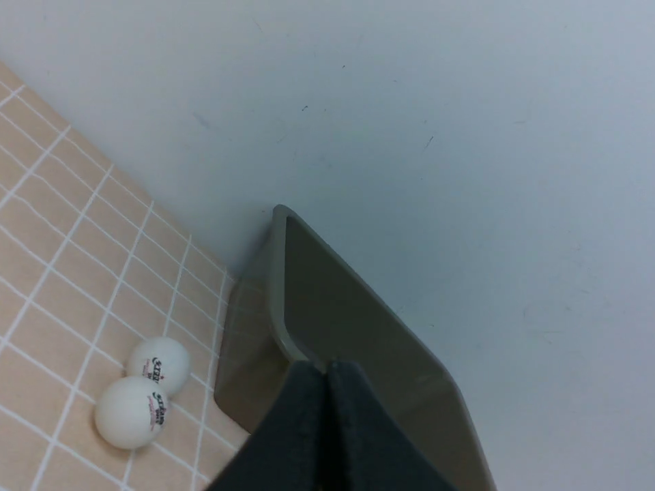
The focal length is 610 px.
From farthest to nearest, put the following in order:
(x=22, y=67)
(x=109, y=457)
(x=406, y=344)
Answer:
(x=406, y=344), (x=22, y=67), (x=109, y=457)

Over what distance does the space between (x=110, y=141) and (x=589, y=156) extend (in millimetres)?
444

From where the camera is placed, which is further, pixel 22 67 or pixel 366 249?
pixel 366 249

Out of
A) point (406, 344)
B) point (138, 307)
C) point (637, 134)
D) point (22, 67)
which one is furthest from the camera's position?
point (406, 344)

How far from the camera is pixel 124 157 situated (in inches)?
22.40

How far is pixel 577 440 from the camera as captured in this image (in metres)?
0.762

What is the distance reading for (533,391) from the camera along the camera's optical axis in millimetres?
723

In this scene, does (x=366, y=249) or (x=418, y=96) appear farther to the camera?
(x=366, y=249)

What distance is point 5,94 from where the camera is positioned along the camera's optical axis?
1.584 feet

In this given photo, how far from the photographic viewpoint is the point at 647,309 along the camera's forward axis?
0.672 metres

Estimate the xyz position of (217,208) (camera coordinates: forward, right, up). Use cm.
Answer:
(59.7, -10.7, 3.6)

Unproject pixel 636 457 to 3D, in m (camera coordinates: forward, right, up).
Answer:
(0.779, 0.385, -0.266)

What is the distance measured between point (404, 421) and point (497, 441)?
0.159 meters

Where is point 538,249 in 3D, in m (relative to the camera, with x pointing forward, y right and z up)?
(0.633, 0.214, -0.004)

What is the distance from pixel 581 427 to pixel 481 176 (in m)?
0.365

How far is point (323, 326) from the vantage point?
633 mm

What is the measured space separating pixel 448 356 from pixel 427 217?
0.178 meters

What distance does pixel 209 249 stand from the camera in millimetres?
609

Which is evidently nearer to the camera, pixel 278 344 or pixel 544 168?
pixel 278 344

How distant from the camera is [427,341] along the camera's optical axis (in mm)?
683

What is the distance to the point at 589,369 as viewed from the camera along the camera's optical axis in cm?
70.9

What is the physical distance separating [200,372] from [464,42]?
0.350 meters

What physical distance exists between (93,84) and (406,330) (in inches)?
15.25
